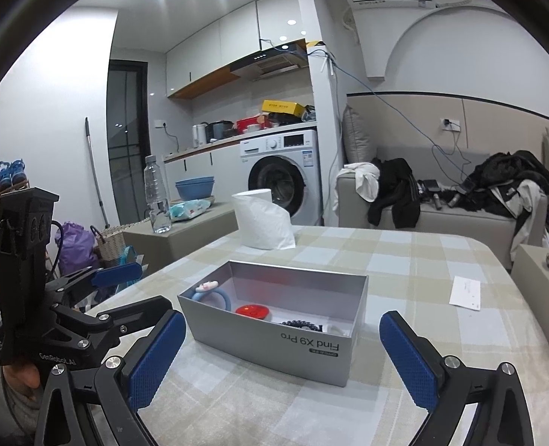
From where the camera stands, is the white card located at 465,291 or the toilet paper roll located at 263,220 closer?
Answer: The white card is closer.
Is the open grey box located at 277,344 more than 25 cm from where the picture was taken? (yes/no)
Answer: No.
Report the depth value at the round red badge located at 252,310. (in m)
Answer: Around 0.267 m.
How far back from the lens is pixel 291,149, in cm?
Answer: The depth is 148.7 cm.
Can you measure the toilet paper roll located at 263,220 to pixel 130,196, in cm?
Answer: It comes to 209.9 cm.
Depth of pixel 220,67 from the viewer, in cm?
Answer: Around 175.5 cm.
